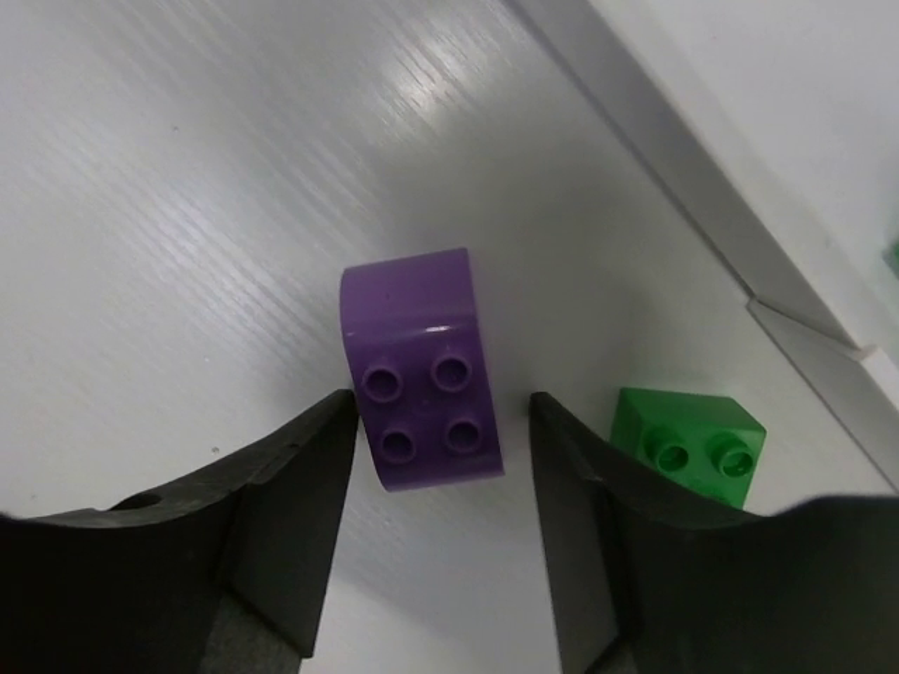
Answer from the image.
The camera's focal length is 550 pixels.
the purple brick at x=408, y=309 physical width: 0.030 m
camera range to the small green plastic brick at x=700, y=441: 0.133 m
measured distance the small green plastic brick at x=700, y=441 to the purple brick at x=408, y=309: 0.077 m
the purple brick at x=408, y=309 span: 0.055 m
